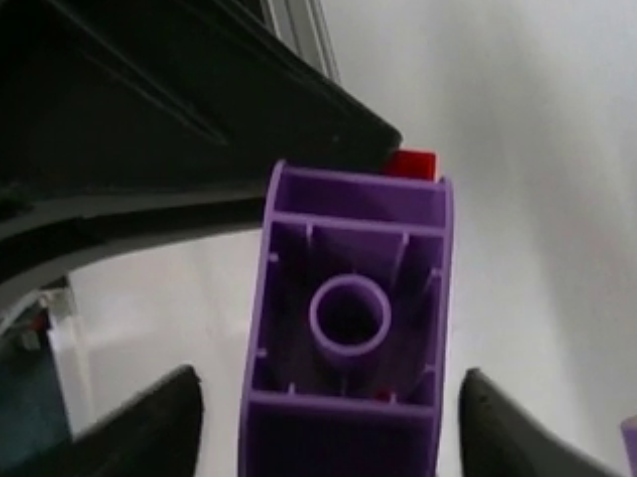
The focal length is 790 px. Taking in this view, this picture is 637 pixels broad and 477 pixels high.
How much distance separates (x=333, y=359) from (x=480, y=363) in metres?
0.241

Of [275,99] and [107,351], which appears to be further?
[107,351]

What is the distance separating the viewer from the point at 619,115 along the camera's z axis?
0.285m

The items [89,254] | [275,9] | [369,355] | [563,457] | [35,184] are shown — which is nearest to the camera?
[563,457]

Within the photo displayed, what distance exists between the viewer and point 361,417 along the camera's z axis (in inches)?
4.80

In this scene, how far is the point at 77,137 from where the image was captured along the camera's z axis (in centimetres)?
16.3

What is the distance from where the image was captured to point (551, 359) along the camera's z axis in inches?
12.62

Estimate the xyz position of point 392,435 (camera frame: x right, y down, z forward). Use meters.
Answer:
(0.012, 0.032, 0.124)

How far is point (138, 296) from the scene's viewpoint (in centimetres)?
69.7

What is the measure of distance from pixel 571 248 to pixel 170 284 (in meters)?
0.393

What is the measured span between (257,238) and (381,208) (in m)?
0.374

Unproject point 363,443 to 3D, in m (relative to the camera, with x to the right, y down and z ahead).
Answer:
(0.007, 0.033, 0.125)

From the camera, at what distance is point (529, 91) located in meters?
0.319

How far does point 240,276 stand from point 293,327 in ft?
1.296

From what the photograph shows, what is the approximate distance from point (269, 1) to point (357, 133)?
30.8cm

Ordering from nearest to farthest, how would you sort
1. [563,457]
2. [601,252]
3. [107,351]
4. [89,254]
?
[563,457]
[89,254]
[601,252]
[107,351]

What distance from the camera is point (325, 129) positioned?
6.70 inches

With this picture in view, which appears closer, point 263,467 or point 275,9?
point 263,467

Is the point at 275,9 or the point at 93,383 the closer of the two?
the point at 275,9

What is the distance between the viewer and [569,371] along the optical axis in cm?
31.3

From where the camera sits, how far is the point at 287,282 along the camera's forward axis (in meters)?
0.139

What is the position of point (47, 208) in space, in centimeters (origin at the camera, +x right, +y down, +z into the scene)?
(-5.3, -0.6, 15.9)
